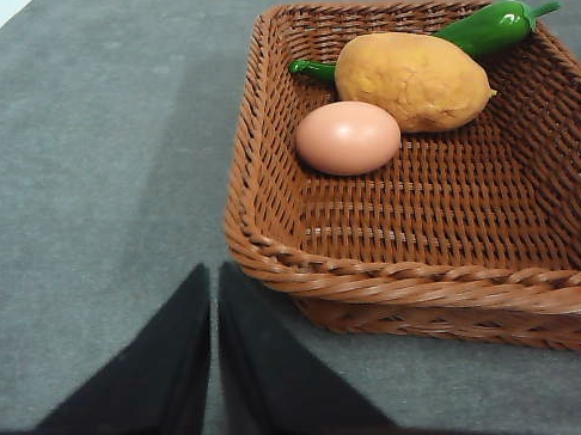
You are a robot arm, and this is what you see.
Prompt: The pale egg seen at column 347, row 136 width? (in cm) Format: JSON
Response: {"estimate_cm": 5.9}

Prompt: Which one's further back, the pale egg seen at column 347, row 136 or the green pepper seen at column 488, row 28? Format: JSON
Response: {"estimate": "green pepper"}

Prompt: The orange-tan lumpy fruit seen at column 413, row 80 — depth? (in cm) Format: JSON
Response: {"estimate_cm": 32.2}

